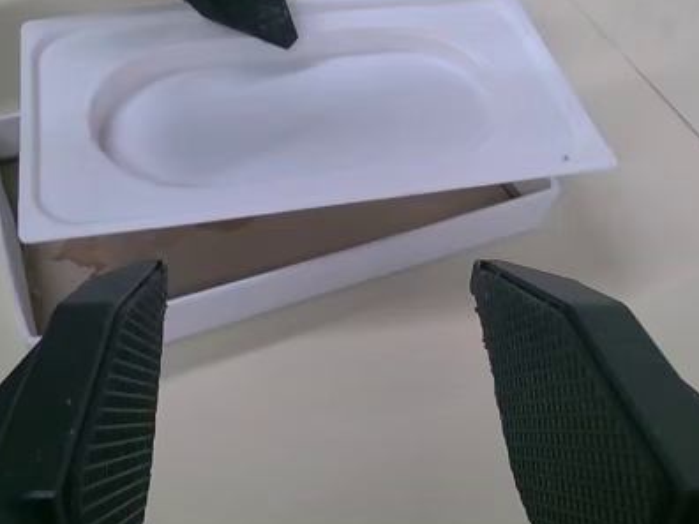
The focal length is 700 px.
**What is the Euclidean distance between the point at (318, 186) and the white box seen at (286, 276)? (in inches) No need to be exact.**
~1 in.

**How far back from the lens is the point at (318, 186)? (in inches) No need to be exact.**
~8 in.

**Determine whether the white box seen at (286, 276) is positioned at a distance of less than 10 in from the camera. Reply YES or NO.**
YES.

**Please report the distance between the lens and the point at (655, 101). (in inches) No need to be exact.**
~11 in.

**Let me know the depth of the point at (127, 113). (in inches) No need to be exact.**
~8 in.

